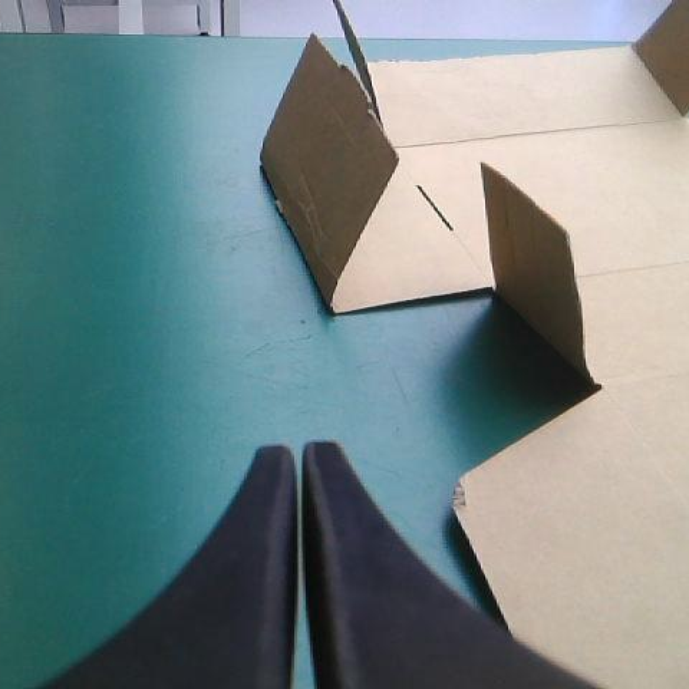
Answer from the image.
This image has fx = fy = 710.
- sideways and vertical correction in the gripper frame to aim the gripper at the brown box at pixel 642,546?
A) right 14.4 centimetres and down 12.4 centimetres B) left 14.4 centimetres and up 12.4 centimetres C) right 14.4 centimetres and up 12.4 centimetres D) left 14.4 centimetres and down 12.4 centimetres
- A) right 14.4 centimetres and down 12.4 centimetres
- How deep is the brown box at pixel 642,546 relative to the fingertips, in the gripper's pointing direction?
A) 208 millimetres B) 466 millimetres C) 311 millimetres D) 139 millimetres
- D) 139 millimetres
